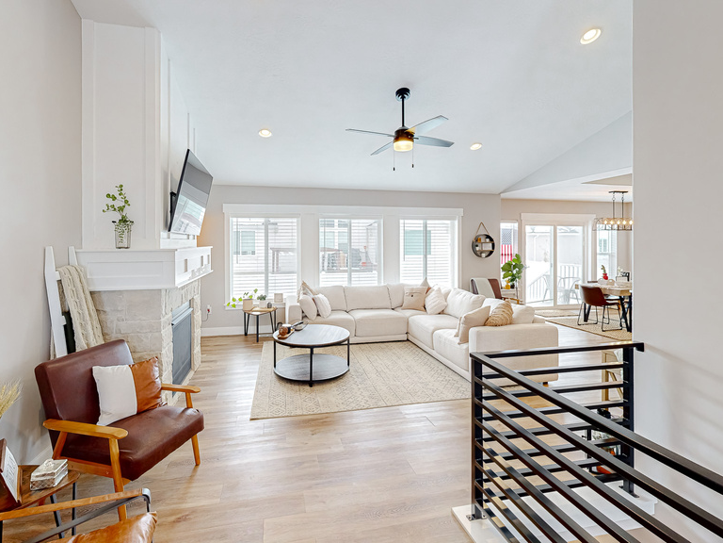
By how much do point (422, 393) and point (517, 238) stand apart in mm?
5777

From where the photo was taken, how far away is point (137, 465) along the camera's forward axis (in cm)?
181

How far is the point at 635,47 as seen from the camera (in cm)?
179

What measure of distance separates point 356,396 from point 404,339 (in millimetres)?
2233

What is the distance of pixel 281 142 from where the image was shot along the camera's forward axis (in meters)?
4.70

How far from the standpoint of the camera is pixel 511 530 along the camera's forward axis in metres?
1.65

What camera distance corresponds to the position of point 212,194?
19.2 ft

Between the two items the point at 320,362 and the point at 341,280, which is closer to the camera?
the point at 320,362

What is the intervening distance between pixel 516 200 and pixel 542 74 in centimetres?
467

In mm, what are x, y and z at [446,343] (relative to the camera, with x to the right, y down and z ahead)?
(979, 840, 4359)

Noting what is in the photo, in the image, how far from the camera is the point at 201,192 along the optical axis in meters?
3.80

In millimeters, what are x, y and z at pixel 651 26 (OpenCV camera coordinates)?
(1269, -1072, 1695)

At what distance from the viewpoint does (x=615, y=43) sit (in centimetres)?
346

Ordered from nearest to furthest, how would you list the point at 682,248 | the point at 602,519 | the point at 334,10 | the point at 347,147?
the point at 602,519 < the point at 682,248 < the point at 334,10 < the point at 347,147

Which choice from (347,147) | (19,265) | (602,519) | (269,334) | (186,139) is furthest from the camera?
(269,334)

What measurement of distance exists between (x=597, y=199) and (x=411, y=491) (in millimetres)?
8394

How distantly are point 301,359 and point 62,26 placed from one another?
3723mm

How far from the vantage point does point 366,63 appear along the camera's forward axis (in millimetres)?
3375

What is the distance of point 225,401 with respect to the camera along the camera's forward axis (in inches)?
131

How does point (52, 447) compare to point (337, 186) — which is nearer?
point (52, 447)

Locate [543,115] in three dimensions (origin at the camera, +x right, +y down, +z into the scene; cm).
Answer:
(218, -187, 457)

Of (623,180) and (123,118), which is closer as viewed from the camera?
(123,118)

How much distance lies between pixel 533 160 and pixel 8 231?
20.3ft
